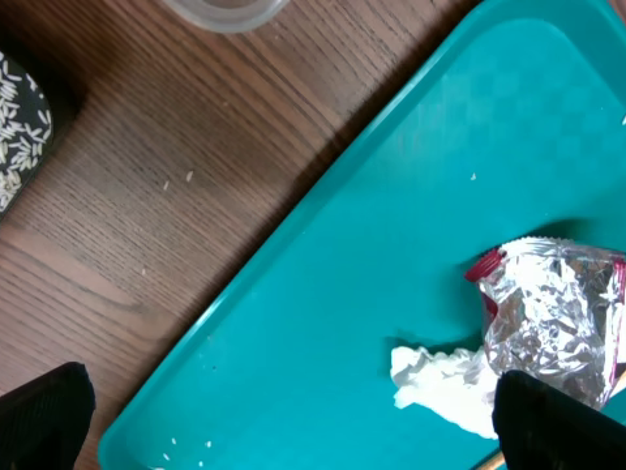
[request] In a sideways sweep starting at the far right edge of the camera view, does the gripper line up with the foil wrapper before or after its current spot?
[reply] before
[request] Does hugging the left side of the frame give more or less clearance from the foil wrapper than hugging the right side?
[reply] more
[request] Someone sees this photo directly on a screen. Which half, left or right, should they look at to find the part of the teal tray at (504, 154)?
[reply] right
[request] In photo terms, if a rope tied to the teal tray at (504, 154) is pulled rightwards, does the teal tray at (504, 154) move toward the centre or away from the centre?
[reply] away from the centre
